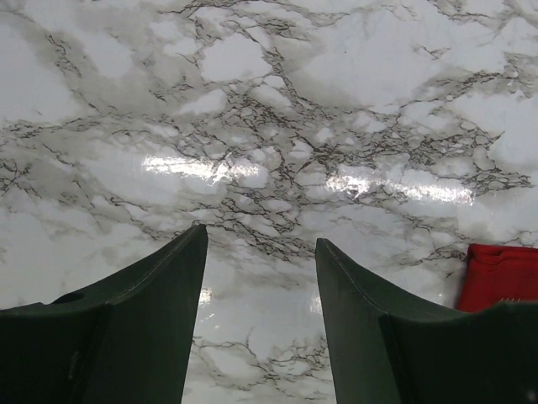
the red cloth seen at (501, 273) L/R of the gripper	right
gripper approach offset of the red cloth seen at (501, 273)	2.2 in
